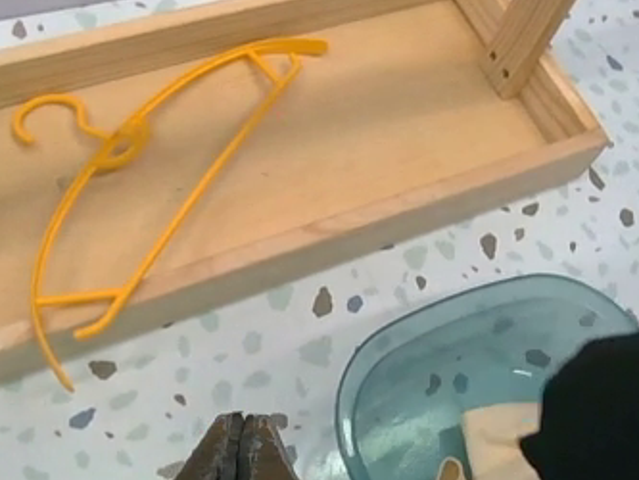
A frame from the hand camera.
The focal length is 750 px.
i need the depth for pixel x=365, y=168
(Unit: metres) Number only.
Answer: 0.645
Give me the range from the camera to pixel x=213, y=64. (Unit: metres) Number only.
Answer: 0.658
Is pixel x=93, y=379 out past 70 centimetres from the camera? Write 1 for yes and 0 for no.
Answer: 0
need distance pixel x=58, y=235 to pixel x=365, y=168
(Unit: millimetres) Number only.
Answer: 257
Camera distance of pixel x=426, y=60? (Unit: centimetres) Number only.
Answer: 71.8
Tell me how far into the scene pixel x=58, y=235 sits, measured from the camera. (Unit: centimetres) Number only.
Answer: 55.9
